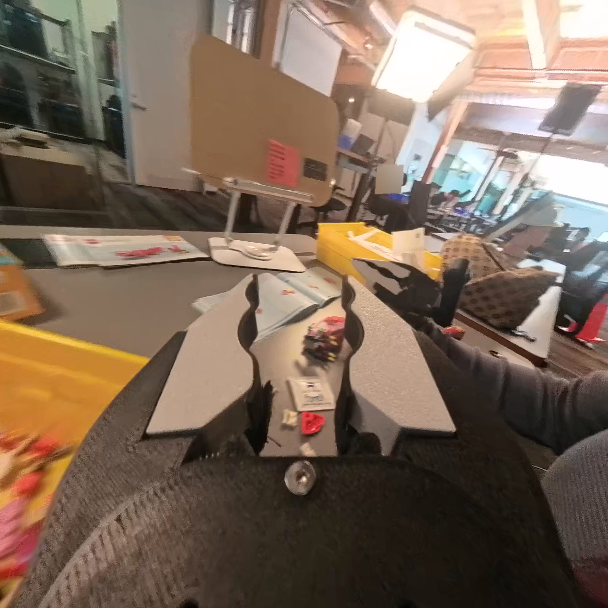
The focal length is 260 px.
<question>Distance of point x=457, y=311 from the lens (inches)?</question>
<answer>26.1</answer>
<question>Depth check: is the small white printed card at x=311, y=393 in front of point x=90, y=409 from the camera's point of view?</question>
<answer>nope</answer>
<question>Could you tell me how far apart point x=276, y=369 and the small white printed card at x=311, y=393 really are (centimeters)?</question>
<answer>5.5</answer>
